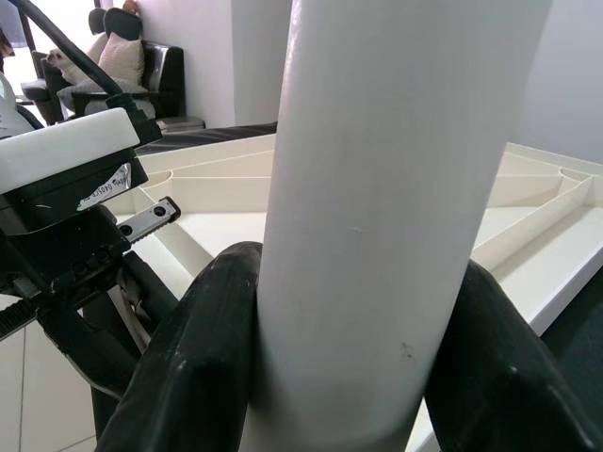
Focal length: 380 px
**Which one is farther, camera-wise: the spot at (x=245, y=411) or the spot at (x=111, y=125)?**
the spot at (x=111, y=125)

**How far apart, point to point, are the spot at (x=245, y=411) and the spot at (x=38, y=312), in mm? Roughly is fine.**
about 142 millimeters

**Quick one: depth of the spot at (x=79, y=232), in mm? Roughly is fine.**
about 162 millimeters

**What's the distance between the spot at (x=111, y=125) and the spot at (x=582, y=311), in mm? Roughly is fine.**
about 368 millimeters

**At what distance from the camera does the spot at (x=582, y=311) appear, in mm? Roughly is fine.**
about 313 millimeters

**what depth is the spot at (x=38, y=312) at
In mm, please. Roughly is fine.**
about 161 millimeters

